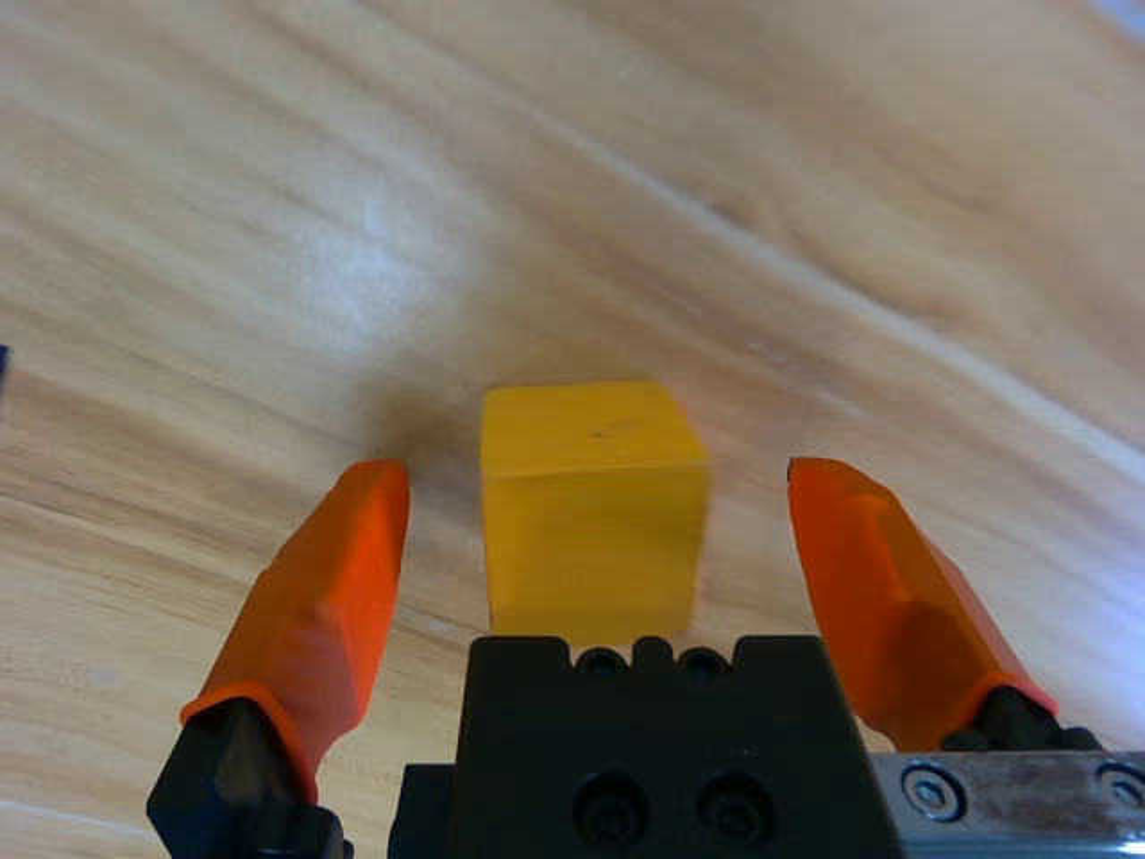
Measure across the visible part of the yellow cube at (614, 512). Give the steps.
True size ≈ 3.8 cm
Endpoints: (483, 518), (705, 509)
Apparent size = √((705 − 483)² + (518 − 509)²) = 222 px
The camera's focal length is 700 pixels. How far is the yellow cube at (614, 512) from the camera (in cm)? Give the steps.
Distance = focal length × true size / apparent size = 700 × 3.8 / 222 = 12.0 cm
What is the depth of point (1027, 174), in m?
0.143
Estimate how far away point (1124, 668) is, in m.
0.209
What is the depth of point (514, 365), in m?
0.150
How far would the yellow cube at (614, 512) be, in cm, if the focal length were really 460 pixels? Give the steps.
Distance = focal length × true size / apparent size = 460 × 3.8 / 222 = 7.9 cm
